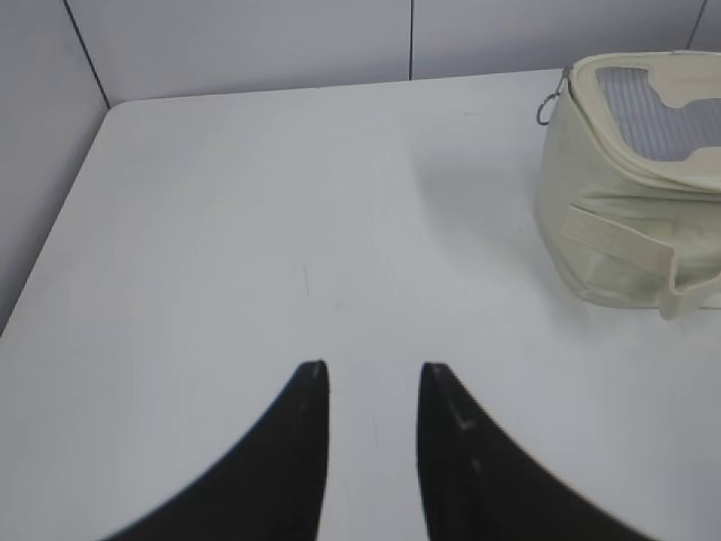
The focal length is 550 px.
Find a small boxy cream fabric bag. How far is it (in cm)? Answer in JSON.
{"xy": [631, 192], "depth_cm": 36.5}
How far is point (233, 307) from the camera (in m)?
0.468
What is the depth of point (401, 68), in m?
0.731
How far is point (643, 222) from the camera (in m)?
0.374
